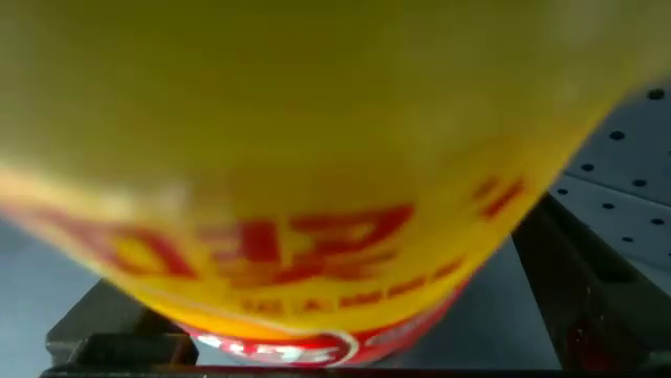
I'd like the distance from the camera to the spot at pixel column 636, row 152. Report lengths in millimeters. About 181mm.
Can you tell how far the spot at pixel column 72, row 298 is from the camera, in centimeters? About 21.5cm.
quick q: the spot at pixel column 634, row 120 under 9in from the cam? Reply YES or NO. YES.
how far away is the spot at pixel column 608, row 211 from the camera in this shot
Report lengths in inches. About 8.3in.
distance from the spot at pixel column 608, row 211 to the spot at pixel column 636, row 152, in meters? About 0.045m.
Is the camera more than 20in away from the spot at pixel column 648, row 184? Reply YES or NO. NO.
